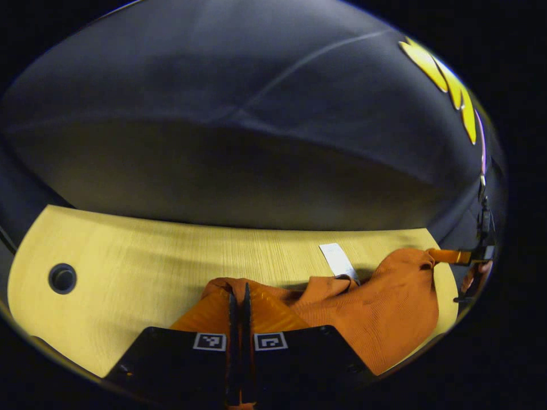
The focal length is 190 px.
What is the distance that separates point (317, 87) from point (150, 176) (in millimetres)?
185

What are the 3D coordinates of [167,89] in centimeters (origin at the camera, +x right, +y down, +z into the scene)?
(-7.3, -10.1, 9.2)

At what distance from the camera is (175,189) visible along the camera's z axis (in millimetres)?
179

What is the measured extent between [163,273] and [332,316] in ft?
0.723

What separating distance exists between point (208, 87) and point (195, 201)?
14.5cm

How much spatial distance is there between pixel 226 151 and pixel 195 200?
8.5 cm

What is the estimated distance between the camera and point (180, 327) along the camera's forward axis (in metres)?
0.065

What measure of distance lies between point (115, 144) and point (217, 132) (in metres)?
0.101

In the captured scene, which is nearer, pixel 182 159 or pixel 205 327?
pixel 205 327

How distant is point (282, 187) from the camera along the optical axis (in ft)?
0.657

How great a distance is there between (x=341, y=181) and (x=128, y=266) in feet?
1.011

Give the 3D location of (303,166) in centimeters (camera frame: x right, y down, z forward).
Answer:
(3.1, -4.3, 17.7)

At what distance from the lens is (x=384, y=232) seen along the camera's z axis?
35.5 cm

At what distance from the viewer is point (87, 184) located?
13.9 cm

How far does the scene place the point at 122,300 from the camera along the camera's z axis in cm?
13.7

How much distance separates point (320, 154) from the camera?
0.167m

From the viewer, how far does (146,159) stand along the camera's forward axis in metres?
0.137

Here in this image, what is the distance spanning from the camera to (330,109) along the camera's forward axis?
132 millimetres

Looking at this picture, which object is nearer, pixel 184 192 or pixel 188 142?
pixel 188 142

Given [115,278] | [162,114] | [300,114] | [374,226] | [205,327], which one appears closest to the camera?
[205,327]

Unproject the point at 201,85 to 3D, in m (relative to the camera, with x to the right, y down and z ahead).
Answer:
(-0.047, -0.101, 0.099)

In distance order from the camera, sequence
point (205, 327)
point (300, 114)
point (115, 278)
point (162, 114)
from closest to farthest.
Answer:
1. point (205, 327)
2. point (162, 114)
3. point (300, 114)
4. point (115, 278)

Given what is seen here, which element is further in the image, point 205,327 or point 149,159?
point 149,159
